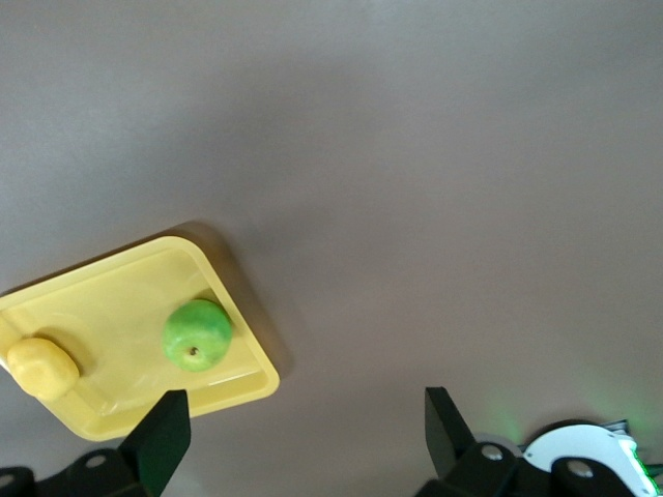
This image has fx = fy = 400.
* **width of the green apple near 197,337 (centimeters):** 8.2
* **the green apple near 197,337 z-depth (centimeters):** 44.9
